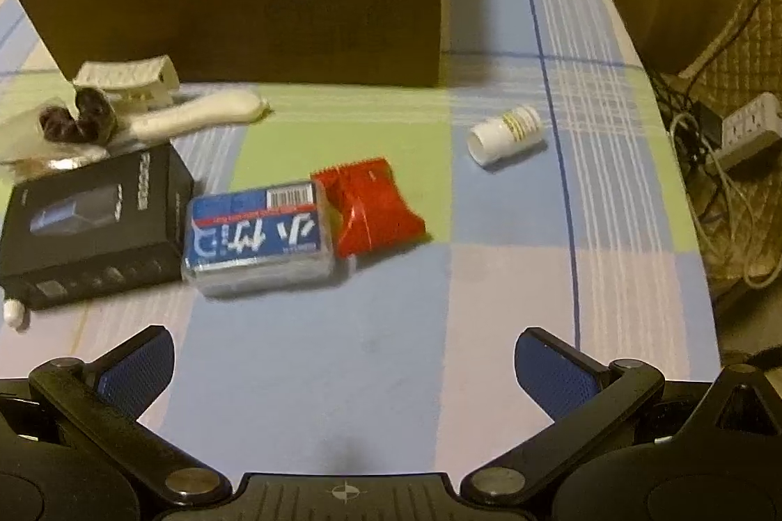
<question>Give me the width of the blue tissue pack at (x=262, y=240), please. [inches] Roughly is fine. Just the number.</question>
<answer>2</answer>
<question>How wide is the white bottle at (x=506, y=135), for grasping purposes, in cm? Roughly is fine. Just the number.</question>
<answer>3</answer>
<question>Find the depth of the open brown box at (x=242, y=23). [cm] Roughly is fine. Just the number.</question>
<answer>34</answer>
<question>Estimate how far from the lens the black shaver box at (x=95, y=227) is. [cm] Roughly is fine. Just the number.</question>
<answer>28</answer>
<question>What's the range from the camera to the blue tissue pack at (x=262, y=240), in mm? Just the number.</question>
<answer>280</answer>
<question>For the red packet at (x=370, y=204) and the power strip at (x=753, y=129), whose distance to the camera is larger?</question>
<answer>power strip</answer>
